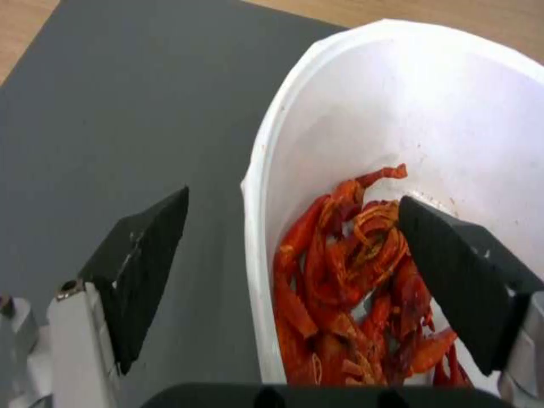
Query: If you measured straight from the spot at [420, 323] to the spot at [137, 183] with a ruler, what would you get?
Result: 19.5 cm
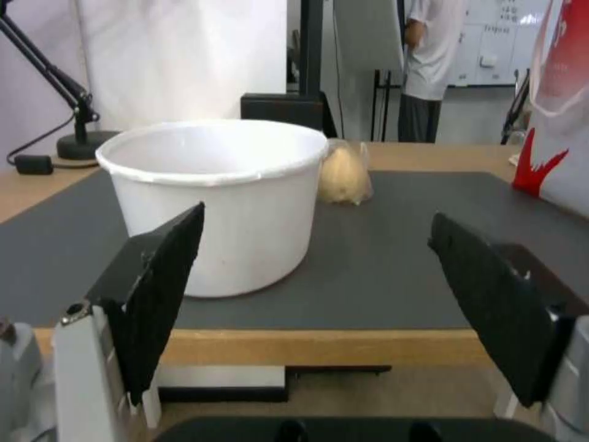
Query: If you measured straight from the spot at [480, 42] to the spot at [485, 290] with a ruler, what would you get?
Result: 350.1 cm
